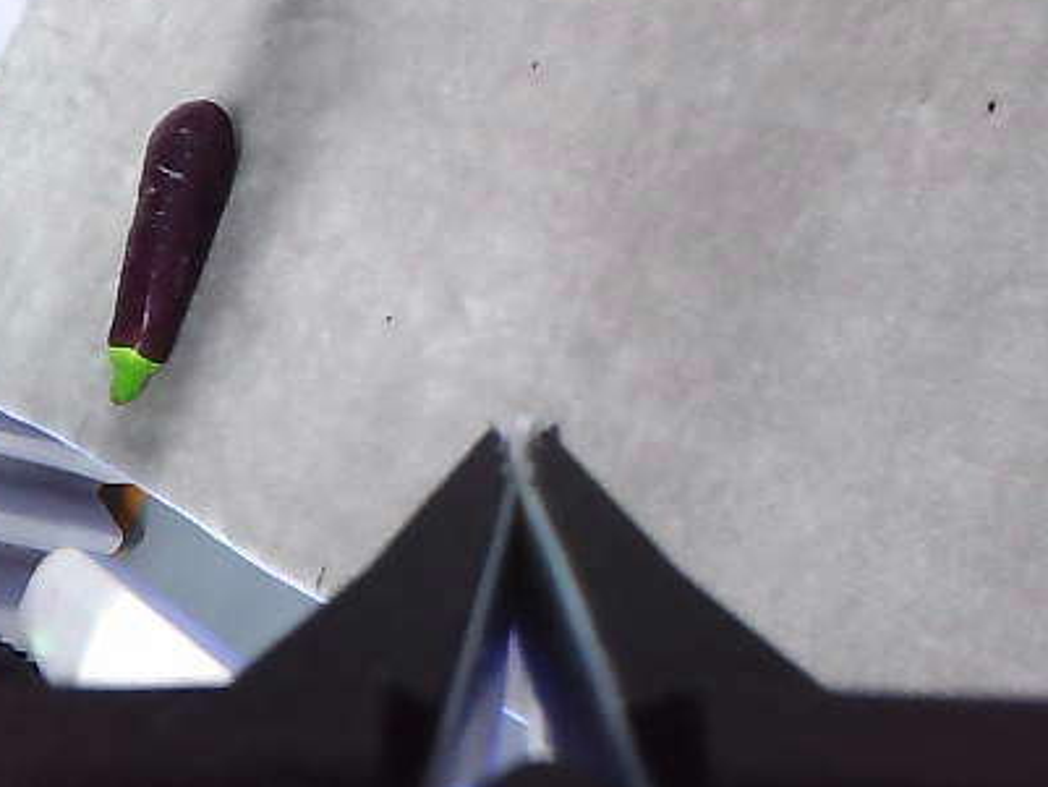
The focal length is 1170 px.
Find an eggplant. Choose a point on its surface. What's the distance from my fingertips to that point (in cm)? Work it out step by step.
Where the fingertips would meet: at (526, 456), depth: about 13.4 cm
Eggplant: at (189, 166), depth: about 64.4 cm
Ahead = object depth - fingertip depth = 64.4 - 13.4 = 51.0 cm
Right of the fingertips: about -18.5 cm
Down from the fingertips: about -6.0 cm
Distance = sqrt(ahead^2 + right^2 + down^2) = sqrt(51.0^2 + (-18.5)^2 + (-6.0)^2) = 54.6 cm
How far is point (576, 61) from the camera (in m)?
0.539
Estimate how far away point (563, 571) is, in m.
0.096
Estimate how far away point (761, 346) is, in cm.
42.8
